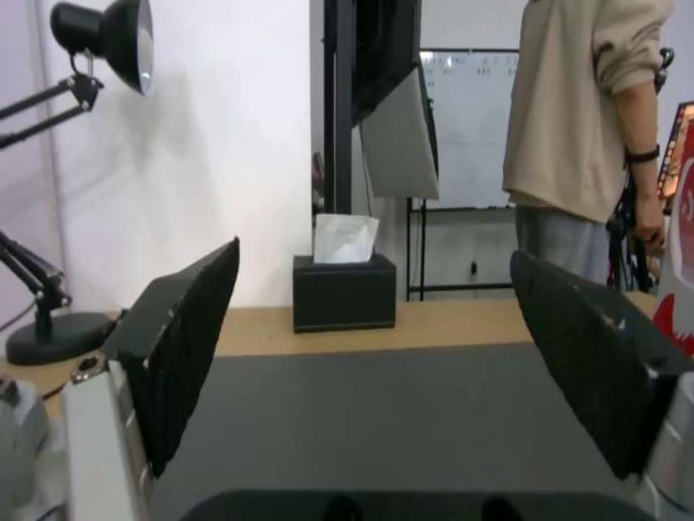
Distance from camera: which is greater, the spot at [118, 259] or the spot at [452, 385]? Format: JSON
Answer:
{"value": "spot at [118, 259]"}
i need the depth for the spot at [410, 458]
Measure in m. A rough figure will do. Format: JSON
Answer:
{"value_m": 0.38}
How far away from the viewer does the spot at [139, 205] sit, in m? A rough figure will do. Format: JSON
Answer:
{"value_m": 0.77}
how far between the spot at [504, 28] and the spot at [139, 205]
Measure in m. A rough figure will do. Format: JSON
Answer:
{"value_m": 2.98}
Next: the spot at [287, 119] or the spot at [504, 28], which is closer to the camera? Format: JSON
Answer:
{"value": "spot at [287, 119]"}
